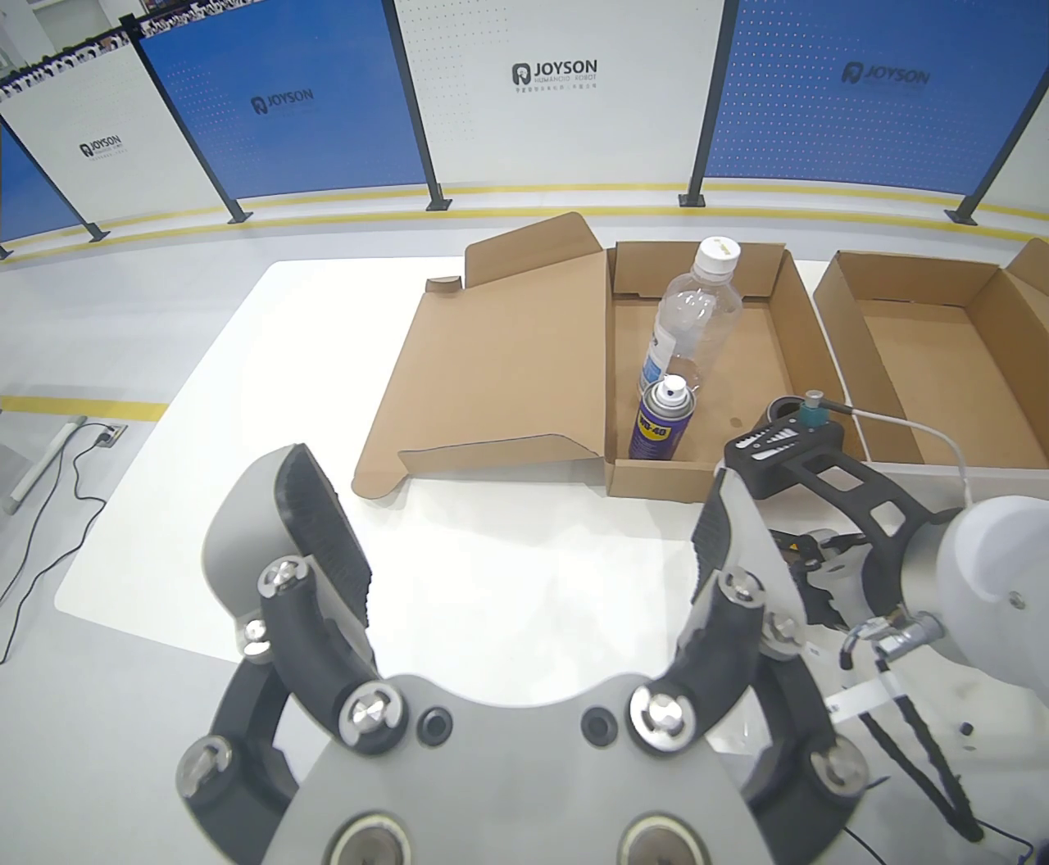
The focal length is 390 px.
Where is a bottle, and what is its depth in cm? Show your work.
Pixel: (701, 307)
Edge pixels: (660, 303), (727, 337)
Size in pixels = √((727 - 660)² + (337 - 303)²) = 75 px
Real size ≈ 6.4 cm
Distance = focal length × real size / size in pixels = 390 × 6.4 / 75 = 33.3 cm
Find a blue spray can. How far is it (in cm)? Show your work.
Pixel: (668, 404)
Edge pixels: (638, 412), (687, 425)
Size in pixels = √((687 - 638)² + (425 - 412)²) = 51 px
Real size ≈ 4.1 cm
Distance = focal length × real size / size in pixels = 390 × 4.1 / 51 = 31.4 cm
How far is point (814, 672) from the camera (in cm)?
29.2
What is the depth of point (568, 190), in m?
2.215
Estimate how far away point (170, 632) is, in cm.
36.4
